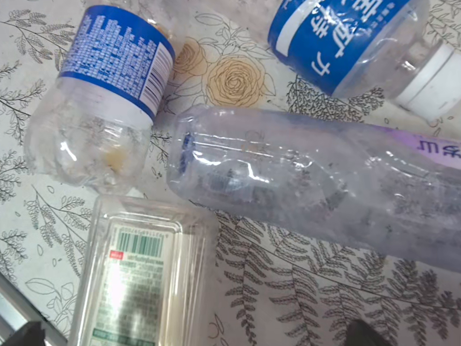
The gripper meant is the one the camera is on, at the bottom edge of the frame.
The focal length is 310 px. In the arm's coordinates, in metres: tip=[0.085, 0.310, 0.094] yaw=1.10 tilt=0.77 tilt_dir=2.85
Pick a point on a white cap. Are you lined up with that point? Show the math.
White cap: at (441, 83)
Going straight down, the gripper lands at: (222, 308)
Offset right in the image ≈ 0.105 m
Offset up in the image ≈ 0.097 m
Image right, in the arm's axes = (cos(yaw), sin(yaw)) = (cos(1.10), sin(1.10)) = (0.454, 0.891)
Image up, in the arm's axes = (-sin(yaw), cos(yaw)) = (-0.891, 0.454)
Move = offset right × image right + offset up × image up = 0.105 × (0.454, 0.891) + 0.097 × (-0.891, 0.454) = (-0.039, 0.138) m
New position = tip + move = (0.085, 0.310) + (-0.039, 0.138) = (0.046, 0.448) m
Distance to move = √((-0.039)² + 0.138²) = 0.143 m
Lined up (within 0.02 m)? 0.143 ≥ 0.02, so no
